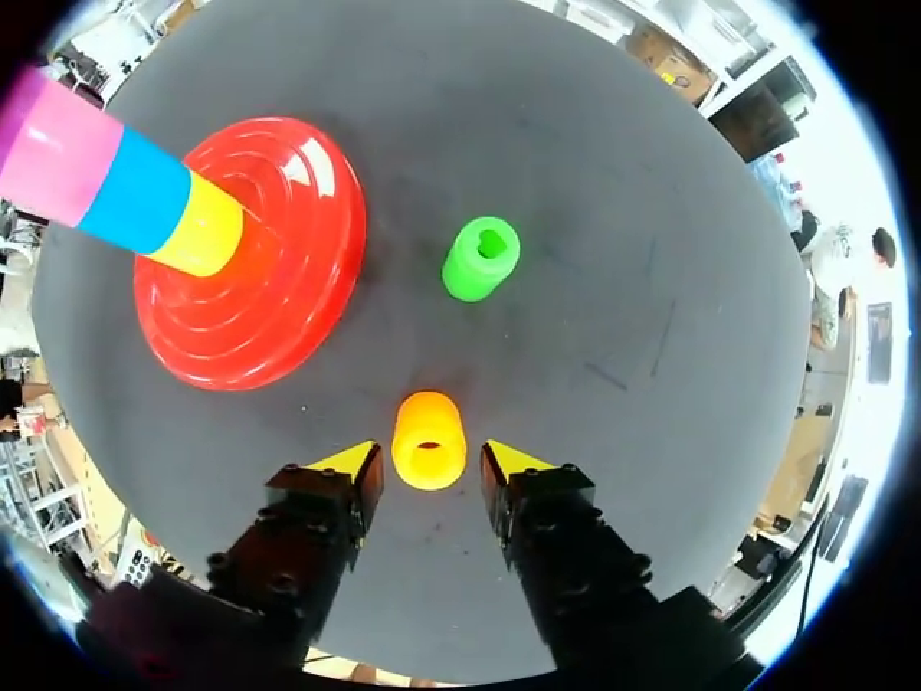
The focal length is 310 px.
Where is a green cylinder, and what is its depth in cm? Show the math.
Location: (484, 252)
Opposite edges: (452, 246), (508, 274)
Apparent size = sqrt((508 - 452)^2 + (274 - 246)^2) = 63 px
Actual size: about 2.3 cm
Depth = focal length * actual size / apparent size = 310 * 2.3 / 63 = 11.3 cm
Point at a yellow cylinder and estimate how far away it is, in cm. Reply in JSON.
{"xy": [203, 244], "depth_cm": 10.4}
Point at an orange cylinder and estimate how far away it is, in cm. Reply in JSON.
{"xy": [429, 442], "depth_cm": 10.5}
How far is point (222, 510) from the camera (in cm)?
14.8
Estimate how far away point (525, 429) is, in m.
0.161
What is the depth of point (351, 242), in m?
0.141
